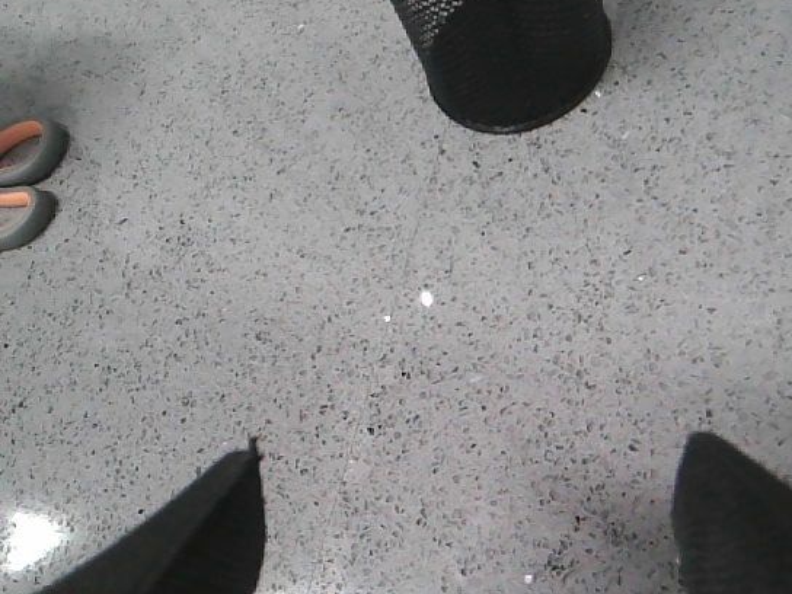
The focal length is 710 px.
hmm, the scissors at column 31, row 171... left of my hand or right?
Left, that's it.
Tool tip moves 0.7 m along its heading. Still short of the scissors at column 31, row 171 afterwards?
No.
